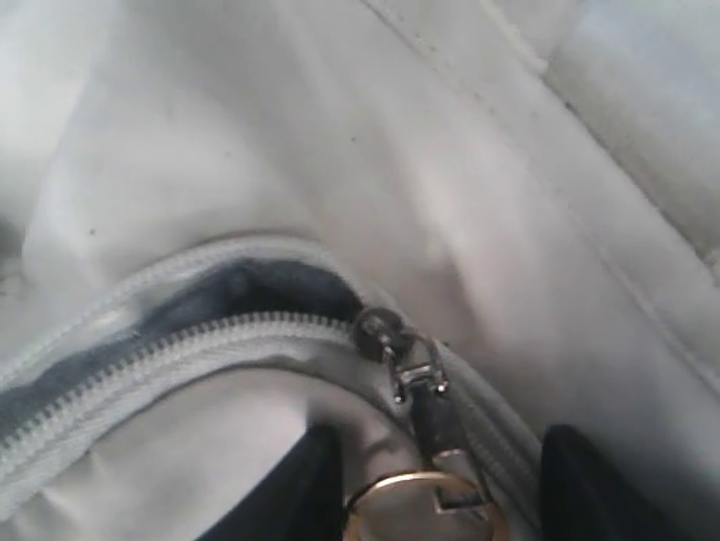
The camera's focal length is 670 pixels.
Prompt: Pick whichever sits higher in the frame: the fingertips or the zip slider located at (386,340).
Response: the zip slider located at (386,340)

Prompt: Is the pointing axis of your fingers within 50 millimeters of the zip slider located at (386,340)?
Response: yep

